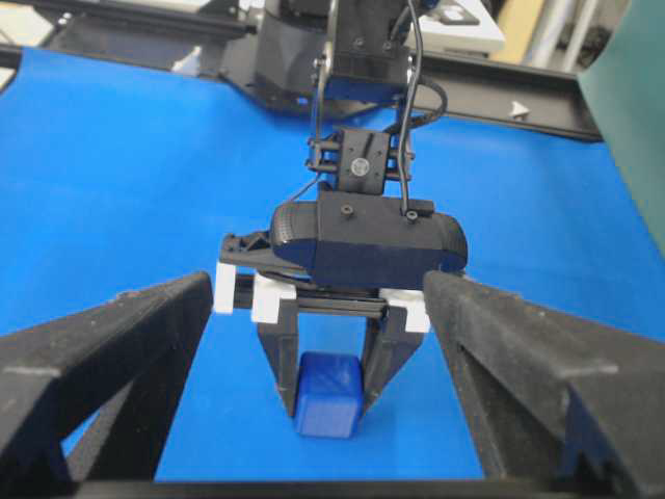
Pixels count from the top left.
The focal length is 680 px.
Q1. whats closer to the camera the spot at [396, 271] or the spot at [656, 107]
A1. The spot at [396, 271]

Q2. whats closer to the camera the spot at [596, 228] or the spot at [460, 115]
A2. The spot at [596, 228]

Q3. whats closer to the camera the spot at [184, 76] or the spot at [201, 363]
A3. The spot at [201, 363]

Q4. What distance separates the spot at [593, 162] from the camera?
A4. Roughly 753 mm

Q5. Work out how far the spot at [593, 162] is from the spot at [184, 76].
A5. Roughly 465 mm

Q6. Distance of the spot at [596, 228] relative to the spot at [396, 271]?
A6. Roughly 421 mm

